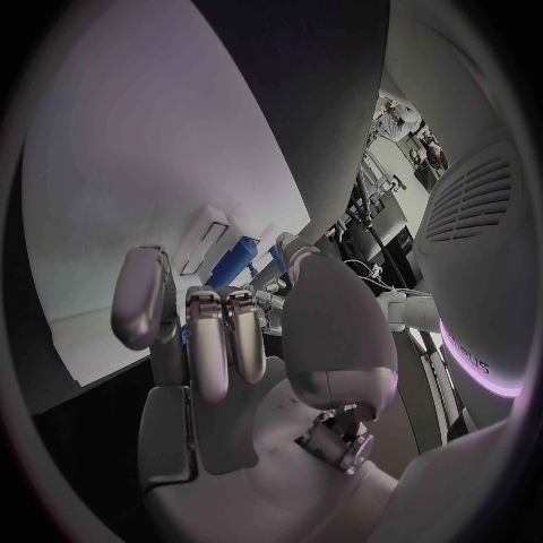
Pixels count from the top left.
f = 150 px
Between pixel <296, 125> and pixel <138, 206>, how far is it in m? Number only.
0.120
Check which of pixel <296, 125> and pixel <138, 206> is farther from the camera.
pixel <296, 125>
Find the depth of pixel <385, 235>. (Unit: m) Number only.
1.233
